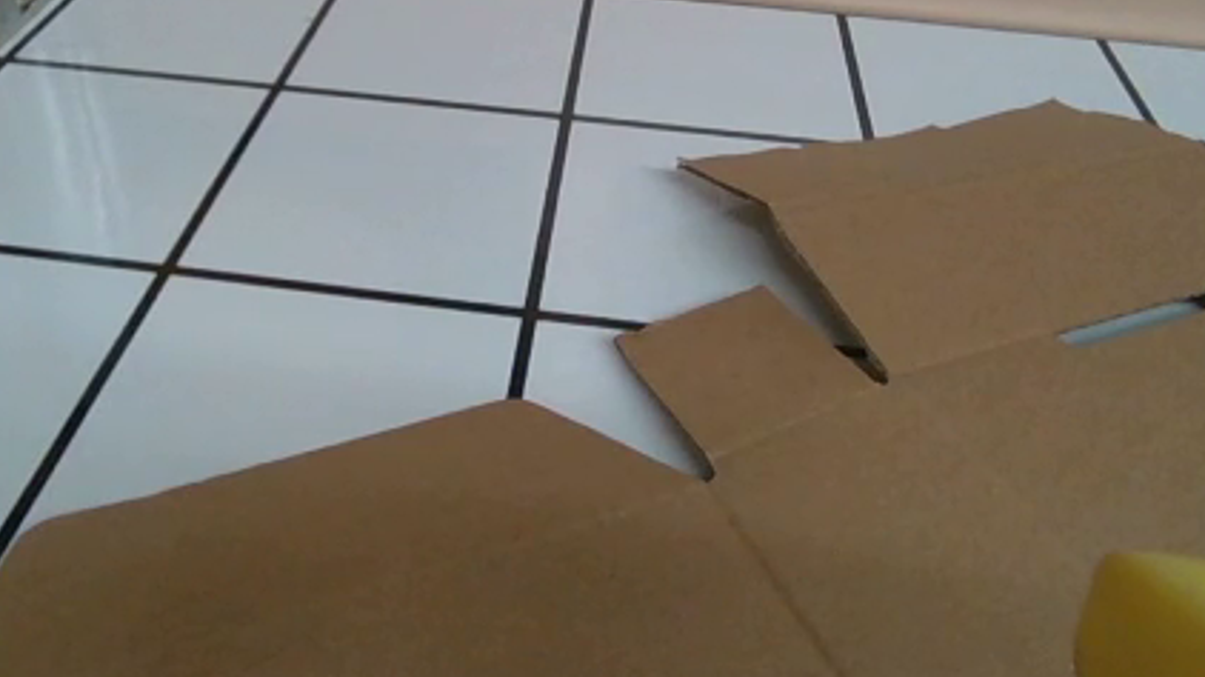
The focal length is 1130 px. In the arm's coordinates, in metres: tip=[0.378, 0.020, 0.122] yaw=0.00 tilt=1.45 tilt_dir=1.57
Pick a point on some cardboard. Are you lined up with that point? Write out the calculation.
Cardboard: pixel (483, 638)
Going straight down, the gripper lands: below the picture
Gap right in the picture ≈ -0.002 m
Gap up in the picture ≈ 0.072 m
Picture right, in the arm's axes = (cos(yaw), sin(yaw)) = (cos(0.00), sin(0.00)) = (1.000, 0.000)
Picture up, in the arm's axes = (-sin(yaw), cos(yaw)) = (0.000, 1.000)
Move = gap right × picture right + gap up × picture up = -0.002 × (1.000, 0.000) + 0.072 × (0.000, 1.000) = (-0.002, 0.072) m
Target = tip + move = (0.378, 0.020) + (-0.002, 0.072) = (0.376, 0.092) m
Distance to move = √((-0.002)² + 0.072²) = 0.072 m
Lined up (within 0.02 m)? 0.072 ≥ 0.02, so no
